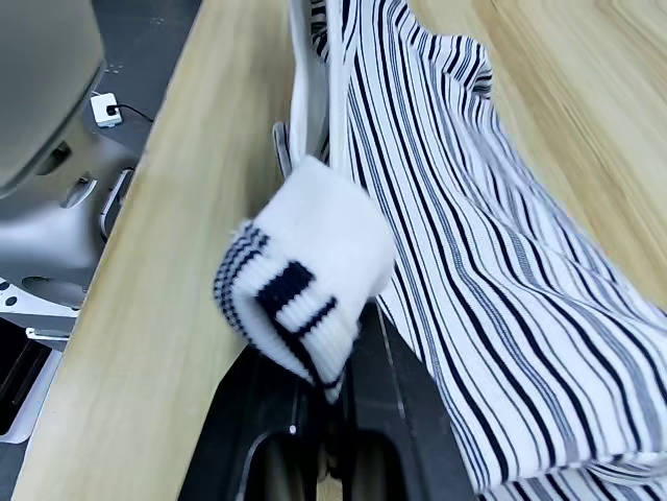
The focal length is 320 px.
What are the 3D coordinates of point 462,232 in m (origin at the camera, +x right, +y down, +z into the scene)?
(0.080, -0.023, 0.193)

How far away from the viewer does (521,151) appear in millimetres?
261

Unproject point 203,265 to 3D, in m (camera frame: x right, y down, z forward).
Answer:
(-0.079, -0.003, 0.194)

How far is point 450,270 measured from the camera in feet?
0.583

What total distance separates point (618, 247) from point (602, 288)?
0.212 feet

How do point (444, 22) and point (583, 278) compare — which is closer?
point (583, 278)

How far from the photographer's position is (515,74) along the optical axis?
329 mm

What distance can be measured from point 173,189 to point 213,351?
4.90 inches

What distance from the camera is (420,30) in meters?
0.298

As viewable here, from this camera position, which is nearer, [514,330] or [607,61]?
[514,330]

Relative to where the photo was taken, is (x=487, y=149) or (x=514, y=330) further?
(x=487, y=149)

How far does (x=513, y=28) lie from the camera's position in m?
0.384

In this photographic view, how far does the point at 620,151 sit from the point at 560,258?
178 millimetres

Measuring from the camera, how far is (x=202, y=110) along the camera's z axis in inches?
10.43

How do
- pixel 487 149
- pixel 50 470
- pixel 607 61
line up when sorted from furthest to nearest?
1. pixel 607 61
2. pixel 487 149
3. pixel 50 470

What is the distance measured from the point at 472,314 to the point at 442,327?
0.019 meters

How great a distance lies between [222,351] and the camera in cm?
16.8

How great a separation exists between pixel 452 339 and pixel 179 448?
13.8cm

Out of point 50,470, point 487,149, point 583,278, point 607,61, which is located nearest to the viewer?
point 50,470

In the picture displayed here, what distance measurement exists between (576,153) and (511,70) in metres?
0.129

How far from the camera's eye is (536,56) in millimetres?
353

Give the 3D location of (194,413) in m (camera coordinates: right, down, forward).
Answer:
(-0.066, 0.069, 0.153)

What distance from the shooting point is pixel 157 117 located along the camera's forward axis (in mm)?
256
